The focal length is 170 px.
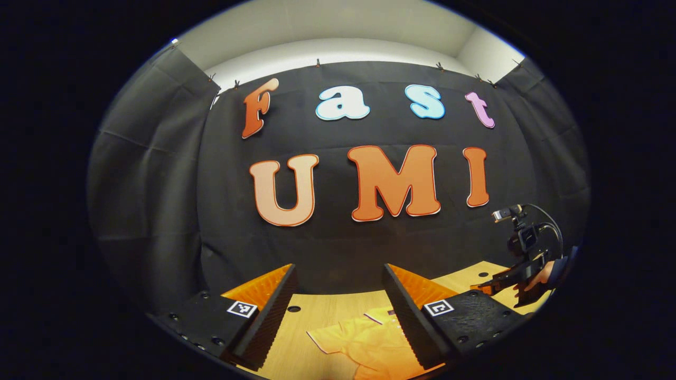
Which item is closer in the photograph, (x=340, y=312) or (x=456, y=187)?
(x=340, y=312)

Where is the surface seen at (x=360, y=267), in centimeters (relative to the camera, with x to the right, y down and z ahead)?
(9.8, 35.0, 64.2)

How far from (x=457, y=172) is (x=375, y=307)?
734 millimetres

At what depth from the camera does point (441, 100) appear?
617 millimetres

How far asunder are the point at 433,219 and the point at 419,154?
32.2cm

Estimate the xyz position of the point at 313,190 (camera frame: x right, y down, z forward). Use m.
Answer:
(-0.095, -0.016, 0.654)

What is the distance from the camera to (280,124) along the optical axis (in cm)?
68.0

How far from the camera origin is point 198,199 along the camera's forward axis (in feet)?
2.084

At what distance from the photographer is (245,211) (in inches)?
25.91

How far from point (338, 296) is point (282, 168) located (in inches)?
26.97

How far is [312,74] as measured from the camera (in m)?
0.697

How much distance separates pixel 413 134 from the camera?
0.645 meters

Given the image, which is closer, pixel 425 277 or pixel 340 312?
pixel 340 312

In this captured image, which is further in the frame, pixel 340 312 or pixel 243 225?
pixel 243 225

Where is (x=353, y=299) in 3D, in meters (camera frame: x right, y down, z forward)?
(0.068, 0.513, 0.592)

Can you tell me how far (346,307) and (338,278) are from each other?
6.21 inches

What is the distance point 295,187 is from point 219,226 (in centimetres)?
42.8

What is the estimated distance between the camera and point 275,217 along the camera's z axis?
0.654 meters

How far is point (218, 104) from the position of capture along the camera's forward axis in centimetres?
71.9

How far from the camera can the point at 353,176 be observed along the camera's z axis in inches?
25.82

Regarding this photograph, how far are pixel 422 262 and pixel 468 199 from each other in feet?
1.269
